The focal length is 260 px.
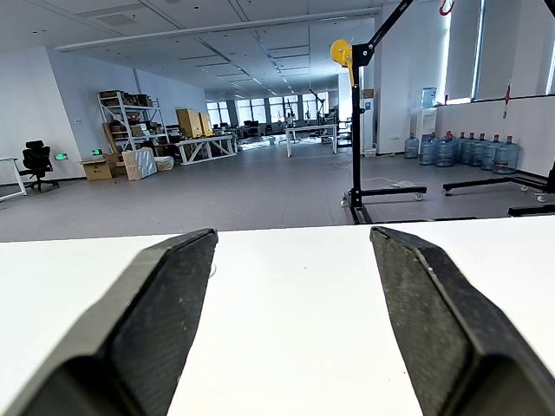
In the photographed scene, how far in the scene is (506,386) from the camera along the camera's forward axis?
4.8cm

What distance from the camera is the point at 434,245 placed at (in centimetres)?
7.2

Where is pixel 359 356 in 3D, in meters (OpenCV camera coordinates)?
(0.055, 0.104, 0.202)

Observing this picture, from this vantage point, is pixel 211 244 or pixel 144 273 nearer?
pixel 144 273

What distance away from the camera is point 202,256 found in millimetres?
89

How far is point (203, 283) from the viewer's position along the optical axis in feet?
0.293

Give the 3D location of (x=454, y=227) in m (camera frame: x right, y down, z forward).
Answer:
(0.245, 0.009, 0.385)

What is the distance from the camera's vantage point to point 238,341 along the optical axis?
225 mm

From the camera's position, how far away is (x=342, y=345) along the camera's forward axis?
212mm

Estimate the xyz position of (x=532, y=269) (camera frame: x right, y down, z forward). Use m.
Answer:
(0.261, 0.051, 0.279)

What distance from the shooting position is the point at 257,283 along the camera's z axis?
300 mm

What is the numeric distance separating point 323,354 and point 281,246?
0.190 m

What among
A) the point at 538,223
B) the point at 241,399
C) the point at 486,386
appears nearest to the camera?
the point at 486,386

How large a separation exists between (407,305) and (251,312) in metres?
0.207

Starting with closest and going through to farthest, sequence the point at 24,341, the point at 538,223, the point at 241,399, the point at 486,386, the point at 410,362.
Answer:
the point at 486,386 < the point at 410,362 < the point at 241,399 < the point at 24,341 < the point at 538,223

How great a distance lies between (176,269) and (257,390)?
0.509ft

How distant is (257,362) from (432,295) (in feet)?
0.590

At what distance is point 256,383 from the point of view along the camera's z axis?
189 millimetres

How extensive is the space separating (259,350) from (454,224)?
0.341 m

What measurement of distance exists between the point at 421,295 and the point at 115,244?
1.613 feet

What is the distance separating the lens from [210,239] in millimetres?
95

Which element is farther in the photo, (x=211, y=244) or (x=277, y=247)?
(x=277, y=247)

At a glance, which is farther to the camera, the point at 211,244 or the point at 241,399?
the point at 241,399
